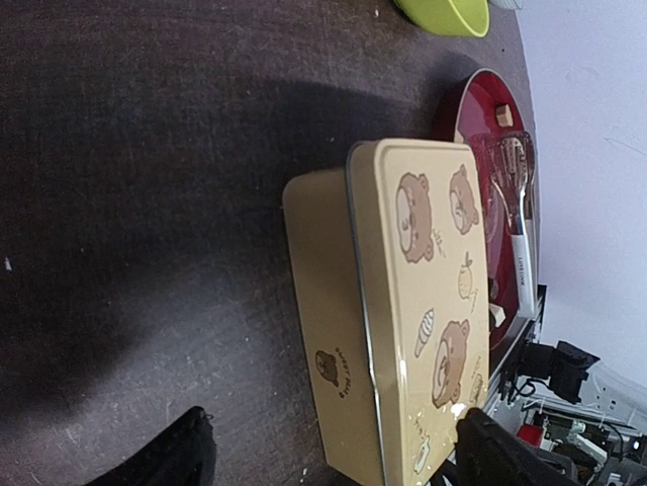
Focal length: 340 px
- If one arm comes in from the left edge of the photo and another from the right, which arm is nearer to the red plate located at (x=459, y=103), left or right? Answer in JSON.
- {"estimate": "right"}
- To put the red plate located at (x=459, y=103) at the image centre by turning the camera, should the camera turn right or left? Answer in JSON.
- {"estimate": "right"}
